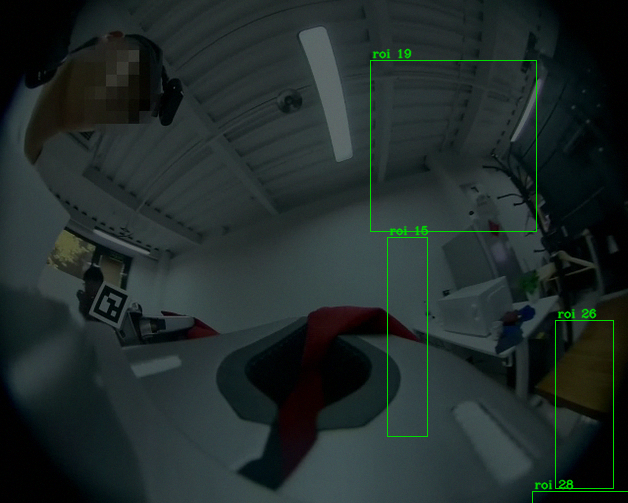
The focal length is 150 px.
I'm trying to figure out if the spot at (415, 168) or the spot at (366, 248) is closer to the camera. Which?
spot at (366, 248)
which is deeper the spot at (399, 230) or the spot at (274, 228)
spot at (274, 228)
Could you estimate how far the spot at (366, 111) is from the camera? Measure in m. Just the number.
1.20
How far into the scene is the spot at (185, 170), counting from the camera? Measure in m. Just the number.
1.33
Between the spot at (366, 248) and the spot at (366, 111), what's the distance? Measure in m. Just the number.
1.52
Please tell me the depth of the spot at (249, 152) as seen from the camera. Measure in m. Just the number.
1.42
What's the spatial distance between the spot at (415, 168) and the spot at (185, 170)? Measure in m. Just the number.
3.25
